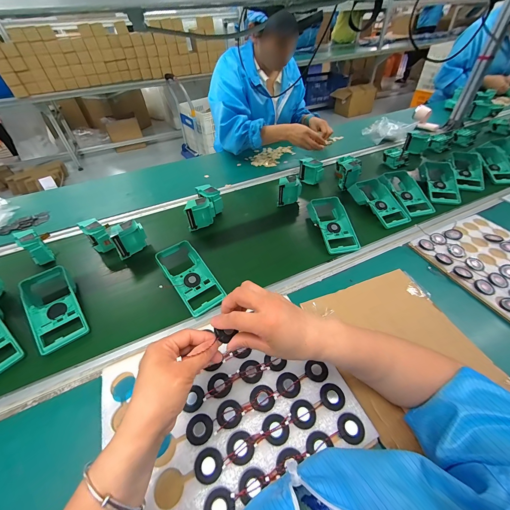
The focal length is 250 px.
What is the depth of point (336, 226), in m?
0.608
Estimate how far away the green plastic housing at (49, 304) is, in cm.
48.6
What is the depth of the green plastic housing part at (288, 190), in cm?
73.6
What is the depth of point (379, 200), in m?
0.679
